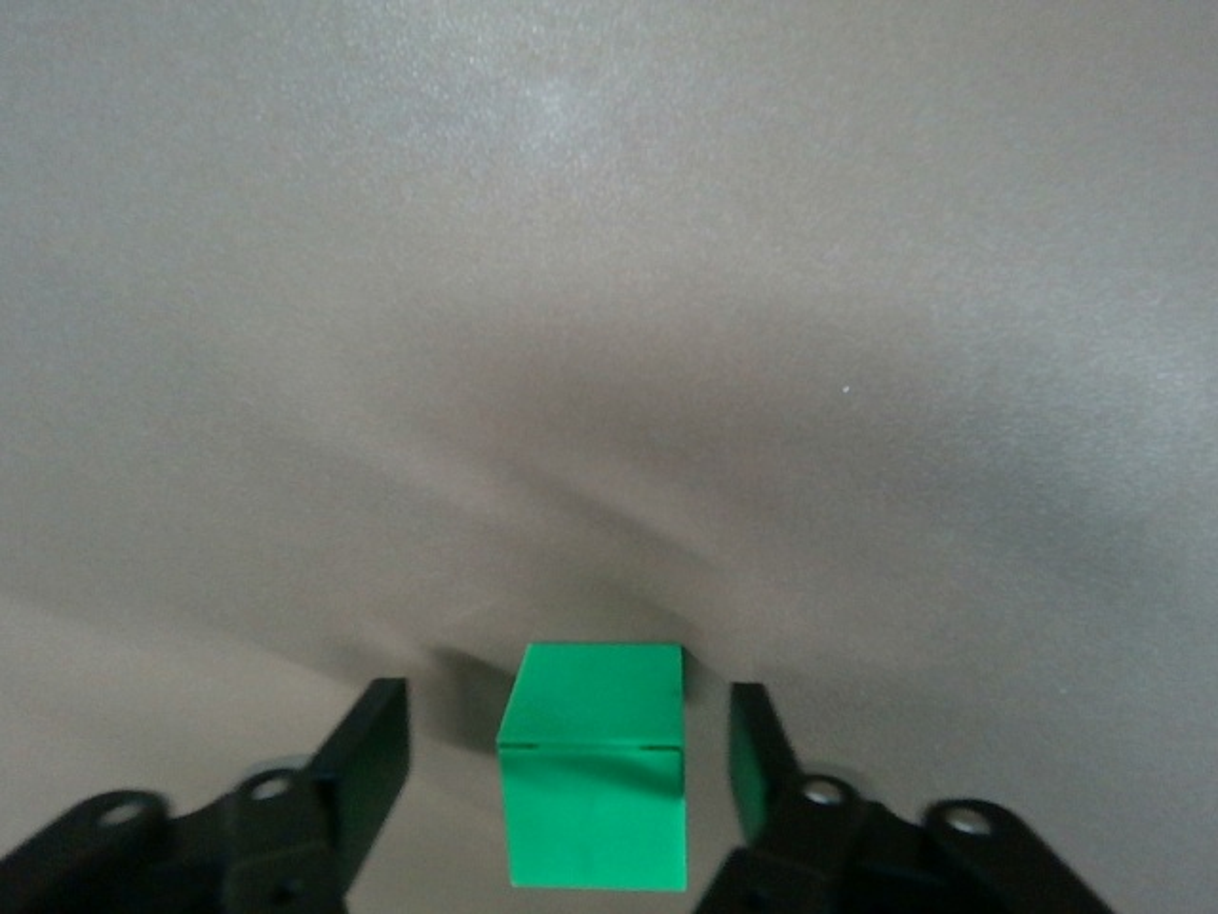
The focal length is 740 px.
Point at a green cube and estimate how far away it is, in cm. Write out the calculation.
Location: (594, 724)
Edges: (501, 767), (682, 767)
Size in pixels = 682 − 501 = 181 px
Actual size ≈ 3.2 cm
Depth = focal length × actual size ÷ size in pixels = 740 × 3.2 ÷ 181 = 13.1 cm
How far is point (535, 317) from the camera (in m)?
0.134
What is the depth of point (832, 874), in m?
0.088
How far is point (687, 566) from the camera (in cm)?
14.6
